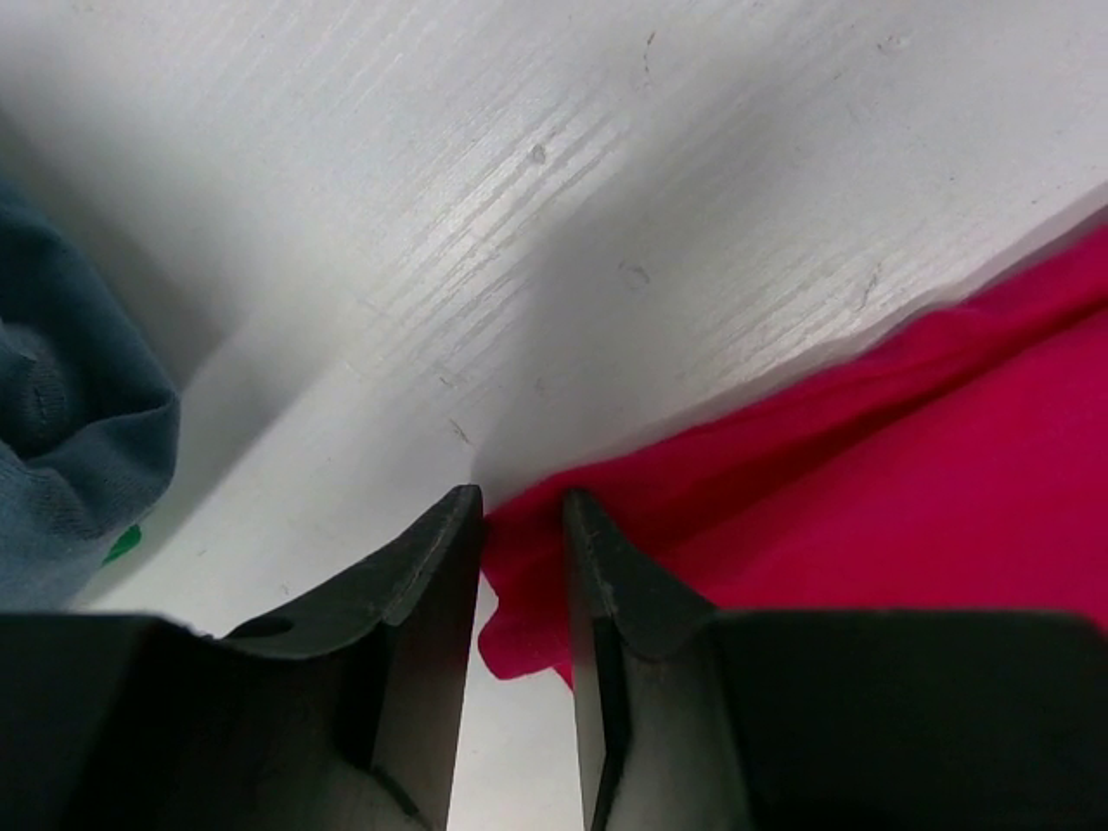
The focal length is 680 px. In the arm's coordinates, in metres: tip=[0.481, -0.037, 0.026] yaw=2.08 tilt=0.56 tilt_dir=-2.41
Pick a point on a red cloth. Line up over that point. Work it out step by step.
Red cloth: at (928, 475)
Where the gripper would land: (521, 502)
Error right in the picture ≈ 0.084 m
Error up in the picture ≈ 0.011 m
Picture right, in the arm's axes = (cos(yaw), sin(yaw)) = (cos(2.08), sin(2.08)) = (-0.487, 0.873)
Picture up, in the arm's axes = (-sin(yaw), cos(yaw)) = (-0.873, -0.487)
Move = error right · picture right + error up · picture up = 0.084 · (-0.487, 0.873) + 0.011 · (-0.873, -0.487) = (-0.051, 0.068) m
New position = tip + move = (0.481, -0.037) + (-0.051, 0.068) = (0.430, 0.031) m
Length of the move = √((-0.051)² + 0.068²) = 0.085 m
Lined up already (within 0.02 m)? 0.085 ≥ 0.02, so no
